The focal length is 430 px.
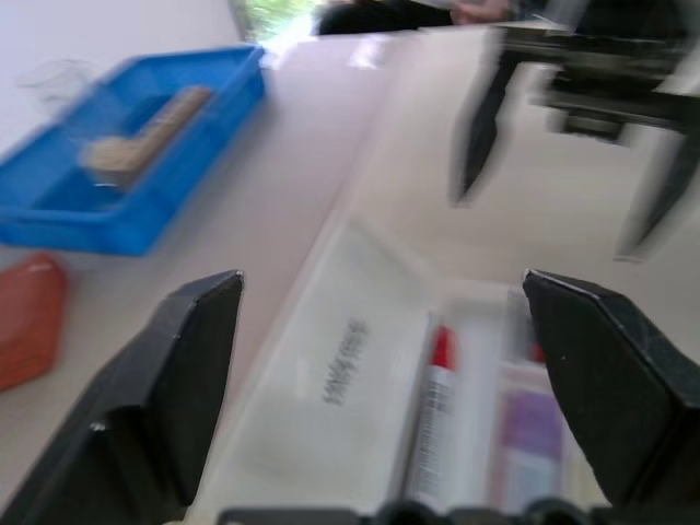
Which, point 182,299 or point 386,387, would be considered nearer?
point 182,299

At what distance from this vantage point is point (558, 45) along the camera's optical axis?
183 millimetres

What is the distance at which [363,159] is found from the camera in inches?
17.64

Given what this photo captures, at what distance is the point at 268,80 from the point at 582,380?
24.83 inches

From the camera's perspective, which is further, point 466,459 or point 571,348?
point 466,459

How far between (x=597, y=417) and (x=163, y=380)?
73 mm

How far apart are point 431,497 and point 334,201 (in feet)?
0.872

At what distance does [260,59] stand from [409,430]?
0.514m

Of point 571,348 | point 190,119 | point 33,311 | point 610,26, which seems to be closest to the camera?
point 571,348

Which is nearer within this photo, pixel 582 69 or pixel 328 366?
pixel 582 69

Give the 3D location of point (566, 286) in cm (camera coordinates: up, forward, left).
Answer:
(-0.5, 8.6, -4.3)

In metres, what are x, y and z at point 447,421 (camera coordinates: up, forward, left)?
(-0.091, 0.247, -0.057)

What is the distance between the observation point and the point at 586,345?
78mm

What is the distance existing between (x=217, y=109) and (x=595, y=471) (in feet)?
1.681

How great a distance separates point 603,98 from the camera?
0.194m

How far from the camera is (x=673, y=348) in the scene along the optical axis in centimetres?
6.6

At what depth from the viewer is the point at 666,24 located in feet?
0.541

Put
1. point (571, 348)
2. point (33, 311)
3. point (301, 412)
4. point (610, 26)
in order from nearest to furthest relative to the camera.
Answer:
point (571, 348) < point (610, 26) < point (301, 412) < point (33, 311)

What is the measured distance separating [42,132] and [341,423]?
0.515 metres

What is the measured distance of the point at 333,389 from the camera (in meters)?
0.234

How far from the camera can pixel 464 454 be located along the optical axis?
0.766 ft

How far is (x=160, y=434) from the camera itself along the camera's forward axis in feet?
0.206

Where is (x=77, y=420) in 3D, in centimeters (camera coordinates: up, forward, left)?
(-2.2, 5.9, 3.7)
